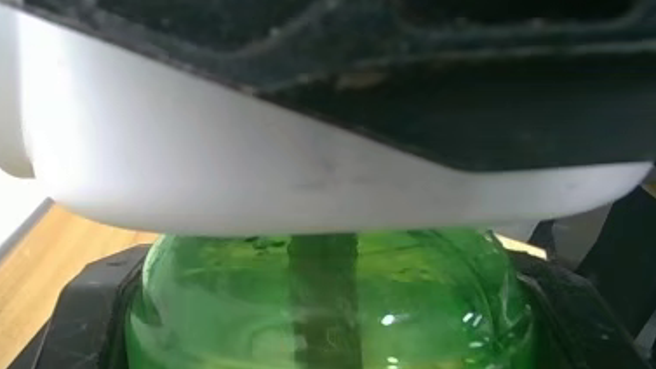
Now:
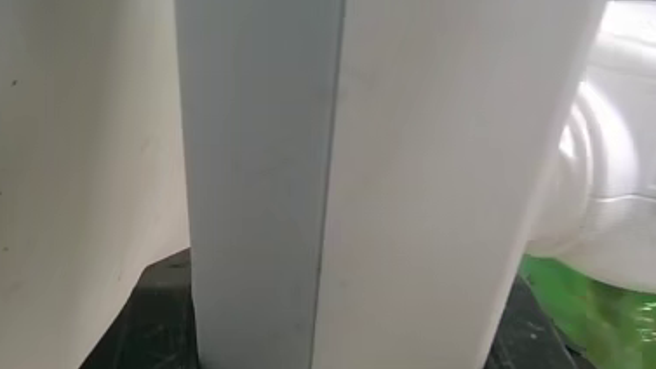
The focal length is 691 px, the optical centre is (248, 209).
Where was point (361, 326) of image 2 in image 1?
out of view
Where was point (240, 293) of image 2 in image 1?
out of view
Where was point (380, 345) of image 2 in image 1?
out of view
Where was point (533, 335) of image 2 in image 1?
on the gripper
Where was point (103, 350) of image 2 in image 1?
on the gripper
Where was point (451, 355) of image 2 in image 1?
out of view
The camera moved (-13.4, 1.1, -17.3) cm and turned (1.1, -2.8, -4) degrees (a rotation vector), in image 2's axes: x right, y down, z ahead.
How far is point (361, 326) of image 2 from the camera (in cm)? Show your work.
In image 1: out of view, so can't triangulate
Depth ≈ 6.0 cm
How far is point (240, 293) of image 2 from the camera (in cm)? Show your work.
In image 1: out of view, so can't triangulate
Depth ≈ 6.1 cm
